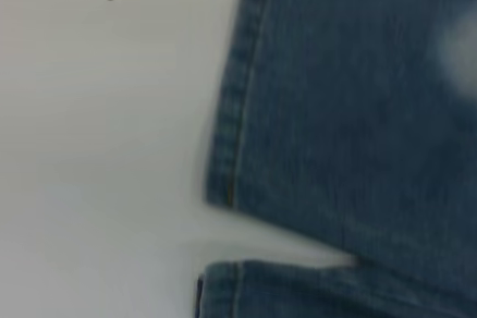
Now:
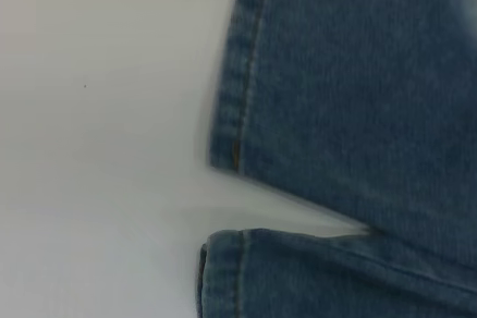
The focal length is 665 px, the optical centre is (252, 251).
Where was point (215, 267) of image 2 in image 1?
[211, 295]
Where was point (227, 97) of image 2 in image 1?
[221, 140]
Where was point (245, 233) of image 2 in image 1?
[239, 264]
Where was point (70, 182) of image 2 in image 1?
[76, 219]
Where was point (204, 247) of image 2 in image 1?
[200, 277]
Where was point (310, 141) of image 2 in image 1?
[299, 178]
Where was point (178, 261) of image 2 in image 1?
[176, 292]
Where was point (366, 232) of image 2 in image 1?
[353, 263]
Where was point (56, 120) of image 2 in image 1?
[63, 163]
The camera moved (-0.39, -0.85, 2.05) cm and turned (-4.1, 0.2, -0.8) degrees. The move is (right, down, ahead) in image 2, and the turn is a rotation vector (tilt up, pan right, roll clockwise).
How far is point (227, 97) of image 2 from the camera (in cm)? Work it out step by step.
Match in image 1: (221, 140)
Lens distortion: small
Without the rotation = (221, 140) rotated by (4.1, -0.2, 0.8) degrees = (220, 90)
Disparity in x = 220 - 227 = -7 px, too small to triangulate
Estimated depth ≈ 33.1 cm
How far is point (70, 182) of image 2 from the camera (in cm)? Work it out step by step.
Match in image 1: (76, 219)
Lens distortion: small
Without the rotation = (76, 219) rotated by (4.1, -0.2, 0.8) degrees = (73, 169)
Disparity in y = 169 - 182 = -13 px
Pixels from centre = 169 - 251 = -82 px
Depth = (focal length * move down - pixels from centre * move ahead) / disparity = (665 * (-0.85) - (-82) * 2.05) / (-13) = (-565.25 - (-168.1)) / (-13) = -397.15 / (-13) = 30.5 cm
